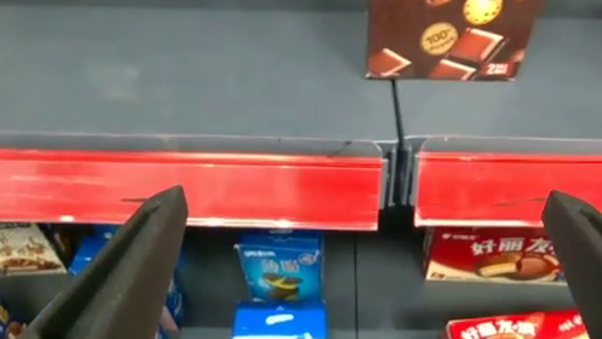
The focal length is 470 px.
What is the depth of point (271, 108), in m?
0.267
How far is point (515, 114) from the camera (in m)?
0.261
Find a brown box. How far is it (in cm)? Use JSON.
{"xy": [456, 10], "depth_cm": 24.9}
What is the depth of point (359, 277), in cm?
68.1
